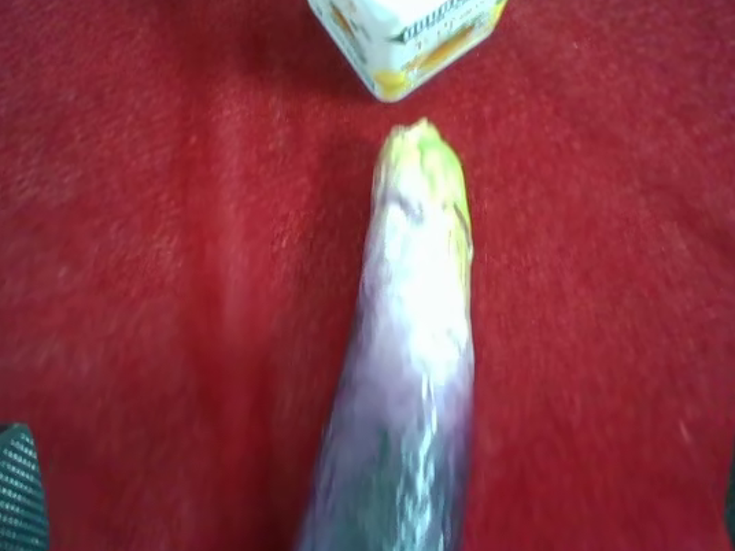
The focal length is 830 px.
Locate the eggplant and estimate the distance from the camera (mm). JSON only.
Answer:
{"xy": [403, 398], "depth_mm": 203}

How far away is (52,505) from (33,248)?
0.241ft

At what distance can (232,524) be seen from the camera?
23.9 centimetres

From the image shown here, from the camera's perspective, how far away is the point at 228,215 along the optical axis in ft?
0.790

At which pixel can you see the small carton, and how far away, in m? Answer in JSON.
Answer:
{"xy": [412, 8], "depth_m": 0.169}

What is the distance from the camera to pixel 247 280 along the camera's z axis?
24.1 cm

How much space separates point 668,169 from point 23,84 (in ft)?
0.613

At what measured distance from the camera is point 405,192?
0.209 m

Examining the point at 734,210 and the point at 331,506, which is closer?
the point at 331,506

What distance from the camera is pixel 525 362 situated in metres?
0.241

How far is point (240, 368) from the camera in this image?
0.240 metres

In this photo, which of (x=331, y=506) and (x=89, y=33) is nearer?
(x=331, y=506)

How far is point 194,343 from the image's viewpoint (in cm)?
24.0

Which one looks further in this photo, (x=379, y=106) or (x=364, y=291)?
(x=379, y=106)

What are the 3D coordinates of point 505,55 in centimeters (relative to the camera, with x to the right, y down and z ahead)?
(4.0, -6.4, 24.3)

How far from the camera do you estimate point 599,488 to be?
0.787 ft

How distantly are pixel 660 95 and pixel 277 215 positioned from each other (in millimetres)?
115

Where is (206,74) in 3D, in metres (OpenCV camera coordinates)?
(-0.047, -0.058, 0.243)

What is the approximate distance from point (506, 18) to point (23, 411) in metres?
0.179
